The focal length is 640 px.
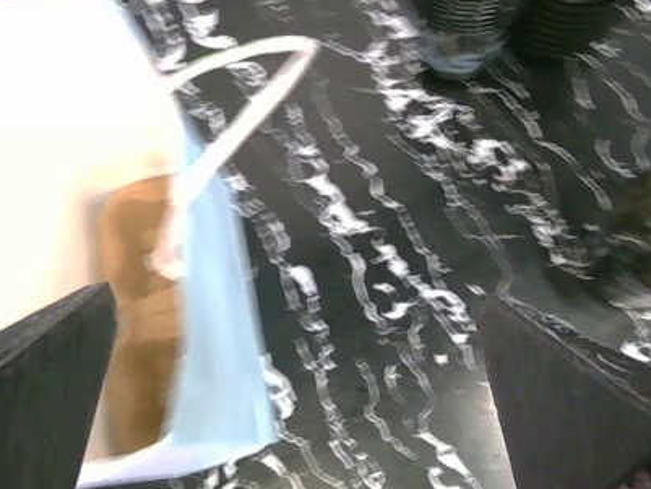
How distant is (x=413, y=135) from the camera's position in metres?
0.530

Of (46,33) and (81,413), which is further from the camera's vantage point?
(46,33)

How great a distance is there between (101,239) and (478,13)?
323 mm

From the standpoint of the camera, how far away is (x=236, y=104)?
0.553 m

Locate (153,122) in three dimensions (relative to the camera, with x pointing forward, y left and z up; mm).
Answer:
(419, 116, 82)

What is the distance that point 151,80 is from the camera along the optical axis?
264mm

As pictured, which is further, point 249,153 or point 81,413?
point 249,153

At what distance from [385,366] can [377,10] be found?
31.4cm

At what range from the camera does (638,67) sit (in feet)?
1.731

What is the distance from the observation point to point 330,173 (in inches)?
20.79

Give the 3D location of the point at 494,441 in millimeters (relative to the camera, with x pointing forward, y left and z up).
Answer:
(462, -121, -141)

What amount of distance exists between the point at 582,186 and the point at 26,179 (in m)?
0.411

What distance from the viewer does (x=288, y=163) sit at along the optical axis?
1.751 feet

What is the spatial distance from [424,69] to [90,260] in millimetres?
319

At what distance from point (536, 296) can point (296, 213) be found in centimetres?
19.8

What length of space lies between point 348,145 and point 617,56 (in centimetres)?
23.9

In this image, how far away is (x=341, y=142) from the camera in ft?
1.755

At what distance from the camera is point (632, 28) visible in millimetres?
538

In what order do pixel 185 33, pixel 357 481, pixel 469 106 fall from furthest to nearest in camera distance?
1. pixel 185 33
2. pixel 469 106
3. pixel 357 481

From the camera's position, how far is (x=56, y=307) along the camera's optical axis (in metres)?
0.125

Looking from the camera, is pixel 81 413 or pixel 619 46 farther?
pixel 619 46

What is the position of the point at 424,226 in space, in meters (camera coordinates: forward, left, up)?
(0.509, -0.079, 0.015)

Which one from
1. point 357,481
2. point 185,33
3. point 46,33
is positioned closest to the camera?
point 46,33
